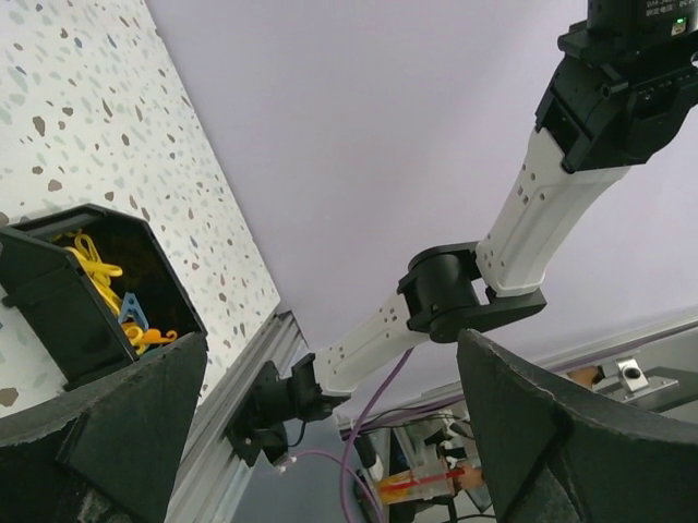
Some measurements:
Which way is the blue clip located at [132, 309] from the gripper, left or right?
left

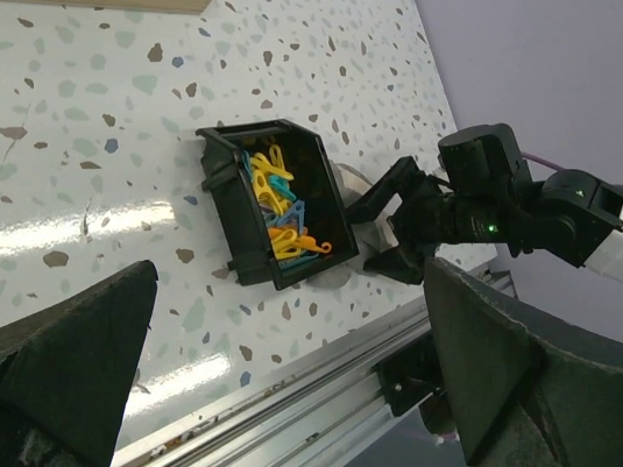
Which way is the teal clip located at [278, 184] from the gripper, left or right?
left

